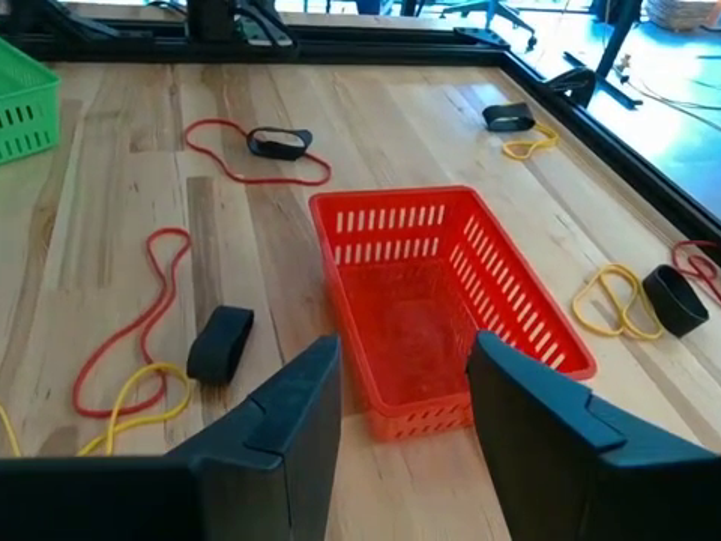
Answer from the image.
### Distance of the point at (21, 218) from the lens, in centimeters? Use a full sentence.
The distance from the camera to the point at (21, 218) is 33.4 centimeters.

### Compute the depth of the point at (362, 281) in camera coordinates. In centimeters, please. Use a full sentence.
The point at (362, 281) is at a depth of 32.8 centimeters.

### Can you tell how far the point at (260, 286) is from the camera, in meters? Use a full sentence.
Seen from the camera, the point at (260, 286) lies at a depth of 0.317 meters.

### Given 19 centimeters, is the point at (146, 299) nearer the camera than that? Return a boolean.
false

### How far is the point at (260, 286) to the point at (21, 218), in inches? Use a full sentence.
A straight line from the point at (260, 286) to the point at (21, 218) would be 6.8 inches long.

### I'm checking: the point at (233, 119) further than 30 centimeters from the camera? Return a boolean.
true

